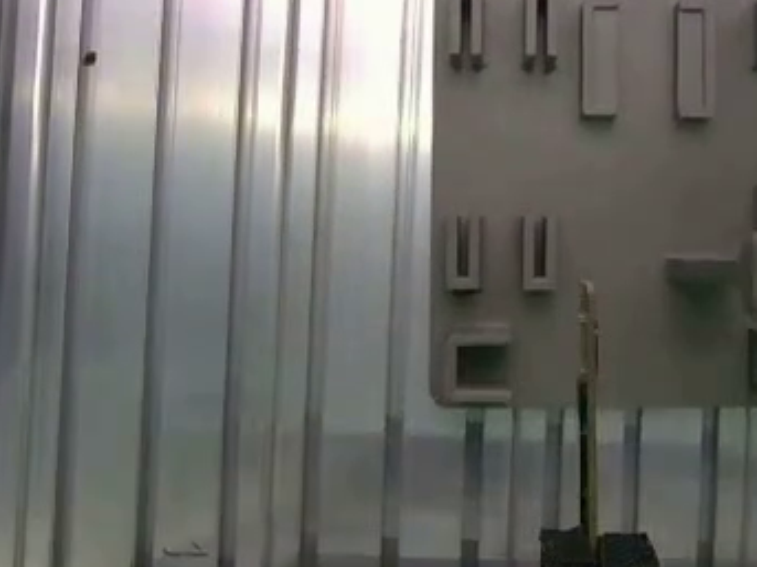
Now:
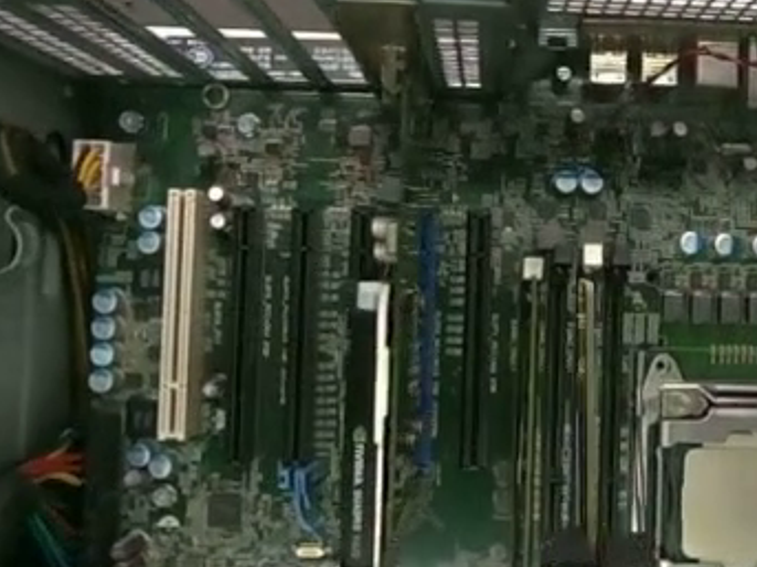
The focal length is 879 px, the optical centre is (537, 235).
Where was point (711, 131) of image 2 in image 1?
out of view
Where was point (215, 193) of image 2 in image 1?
out of view
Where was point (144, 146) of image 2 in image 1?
out of view
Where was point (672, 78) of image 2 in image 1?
out of view
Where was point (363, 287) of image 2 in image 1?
out of view
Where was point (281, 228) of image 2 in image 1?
out of view
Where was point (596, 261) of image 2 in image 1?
out of view
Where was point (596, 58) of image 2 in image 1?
out of view
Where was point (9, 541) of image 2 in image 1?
out of view
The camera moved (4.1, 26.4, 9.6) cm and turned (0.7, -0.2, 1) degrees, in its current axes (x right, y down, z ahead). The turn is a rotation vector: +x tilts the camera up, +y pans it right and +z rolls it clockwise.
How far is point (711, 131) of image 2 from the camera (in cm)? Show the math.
Same point in image 1: out of view, so can't triangulate
Estimated depth ≈ 32.2 cm
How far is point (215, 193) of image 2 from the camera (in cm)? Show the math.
Same point in image 1: out of view, so can't triangulate
Estimated depth ≈ 29.9 cm
